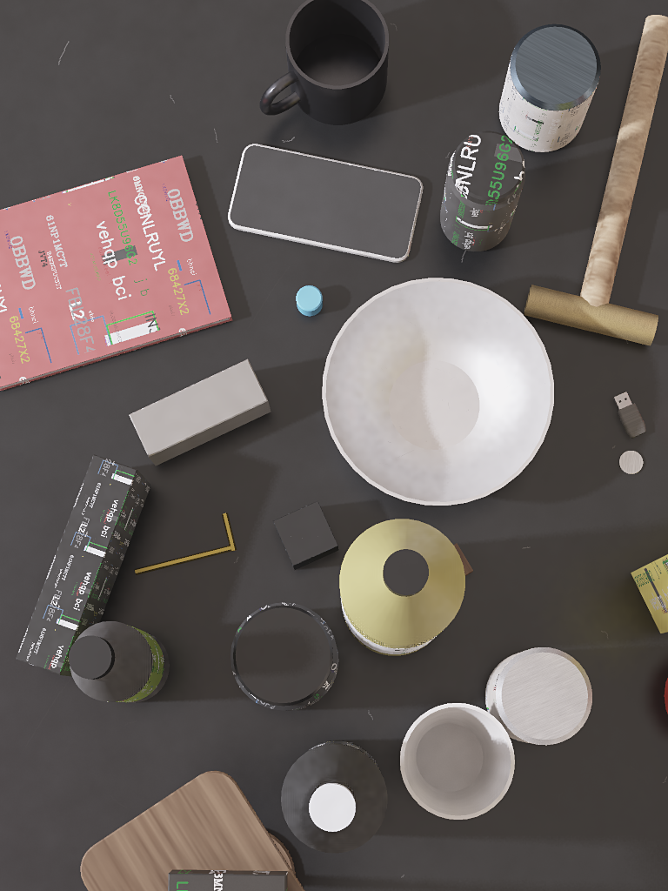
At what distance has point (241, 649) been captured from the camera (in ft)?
4.117

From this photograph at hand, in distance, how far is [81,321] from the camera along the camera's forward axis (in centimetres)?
141.4

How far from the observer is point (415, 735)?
4.278 feet

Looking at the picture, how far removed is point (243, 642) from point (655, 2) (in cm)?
68.1

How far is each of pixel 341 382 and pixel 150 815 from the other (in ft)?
1.452

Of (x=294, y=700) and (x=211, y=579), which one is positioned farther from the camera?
(x=211, y=579)

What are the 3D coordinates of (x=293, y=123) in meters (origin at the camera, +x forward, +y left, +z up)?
(1.454, 0.035, 0.282)

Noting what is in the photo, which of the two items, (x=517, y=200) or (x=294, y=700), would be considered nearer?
(x=294, y=700)

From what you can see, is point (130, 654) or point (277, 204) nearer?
point (130, 654)

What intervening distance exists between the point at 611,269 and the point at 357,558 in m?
0.411

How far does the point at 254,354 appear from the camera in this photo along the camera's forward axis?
142.2 cm

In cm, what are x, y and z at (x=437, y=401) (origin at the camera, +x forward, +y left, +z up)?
(140.9, -8.8, 3.7)

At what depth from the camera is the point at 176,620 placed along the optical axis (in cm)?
138.6

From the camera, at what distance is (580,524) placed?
1.395 meters

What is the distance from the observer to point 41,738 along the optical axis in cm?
137.2

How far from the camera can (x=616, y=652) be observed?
137.8 cm

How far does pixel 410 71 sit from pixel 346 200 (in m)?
0.133

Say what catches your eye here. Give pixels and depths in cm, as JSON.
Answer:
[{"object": "jar", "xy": [284, 657], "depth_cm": 125.4}, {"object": "mug", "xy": [333, 58], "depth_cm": 145.9}]
